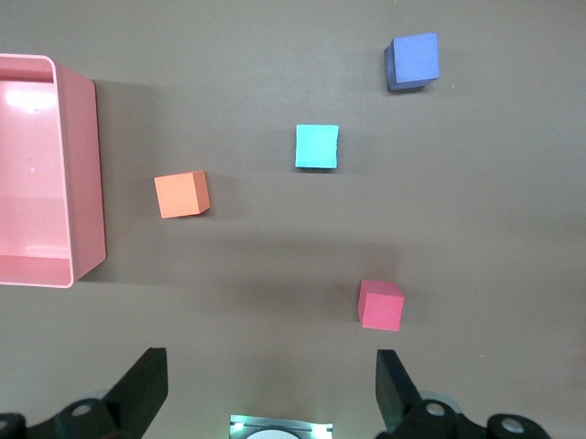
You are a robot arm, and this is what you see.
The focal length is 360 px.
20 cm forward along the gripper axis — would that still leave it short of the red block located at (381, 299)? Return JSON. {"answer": true}
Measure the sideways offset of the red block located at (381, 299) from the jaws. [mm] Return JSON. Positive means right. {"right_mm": 143}
